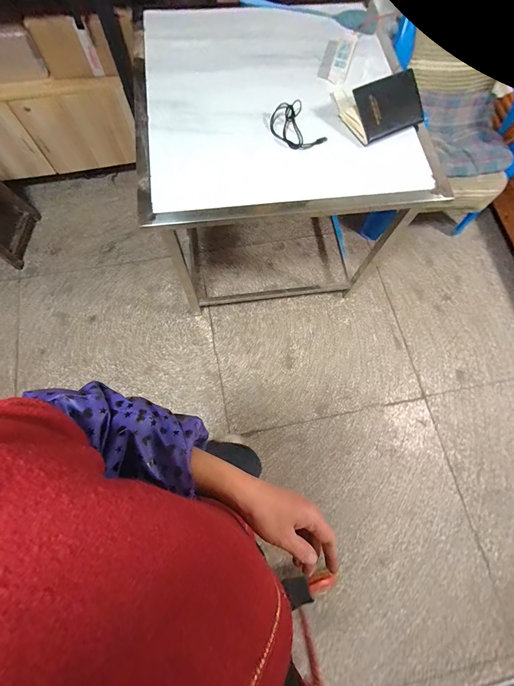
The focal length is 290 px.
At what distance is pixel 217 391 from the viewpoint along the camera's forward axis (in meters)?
1.307

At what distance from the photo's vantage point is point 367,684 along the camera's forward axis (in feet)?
3.309

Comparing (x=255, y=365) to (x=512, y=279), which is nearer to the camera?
(x=255, y=365)

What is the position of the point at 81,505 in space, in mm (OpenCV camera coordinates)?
(-91, 84, 149)

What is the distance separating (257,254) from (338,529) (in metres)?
1.299

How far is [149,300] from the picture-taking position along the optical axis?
1413 mm

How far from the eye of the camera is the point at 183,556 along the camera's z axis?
0.176m

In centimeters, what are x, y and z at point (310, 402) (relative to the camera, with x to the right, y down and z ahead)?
(23.7, 26.7, 130.6)

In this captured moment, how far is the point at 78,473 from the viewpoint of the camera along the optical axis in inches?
6.34

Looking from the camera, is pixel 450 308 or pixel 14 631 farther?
pixel 450 308

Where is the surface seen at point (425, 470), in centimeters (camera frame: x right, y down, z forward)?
(70.2, 53.5, 123.4)

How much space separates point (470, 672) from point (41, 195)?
8.937ft

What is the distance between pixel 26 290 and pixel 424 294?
1981 mm

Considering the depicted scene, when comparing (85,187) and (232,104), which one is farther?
(85,187)

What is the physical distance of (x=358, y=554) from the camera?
1.136 meters

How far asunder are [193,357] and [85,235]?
0.889m

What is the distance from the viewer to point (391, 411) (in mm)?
1311

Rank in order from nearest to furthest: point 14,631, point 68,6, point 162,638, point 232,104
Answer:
1. point 14,631
2. point 162,638
3. point 232,104
4. point 68,6

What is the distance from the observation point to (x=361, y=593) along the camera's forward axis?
1.092m

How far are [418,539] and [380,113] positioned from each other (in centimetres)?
148.4

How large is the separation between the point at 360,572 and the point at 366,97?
1.607m

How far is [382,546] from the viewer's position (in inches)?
45.13

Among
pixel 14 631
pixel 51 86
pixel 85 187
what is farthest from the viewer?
pixel 85 187
